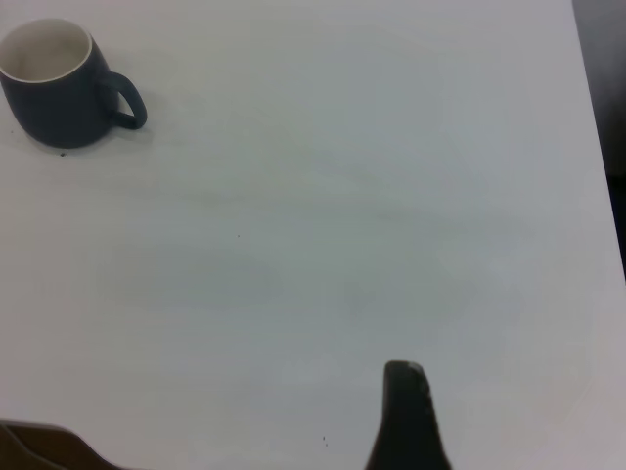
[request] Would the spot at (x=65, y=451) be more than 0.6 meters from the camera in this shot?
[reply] No.
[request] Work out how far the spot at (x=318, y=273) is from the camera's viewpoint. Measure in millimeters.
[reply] 505 millimeters.
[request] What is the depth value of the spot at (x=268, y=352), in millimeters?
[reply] 471 millimeters.
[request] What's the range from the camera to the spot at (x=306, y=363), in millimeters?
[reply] 467 millimeters.
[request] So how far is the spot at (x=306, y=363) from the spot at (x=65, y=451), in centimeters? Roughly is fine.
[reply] 19 centimeters.
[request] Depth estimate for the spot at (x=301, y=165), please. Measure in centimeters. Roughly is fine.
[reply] 56 centimeters.
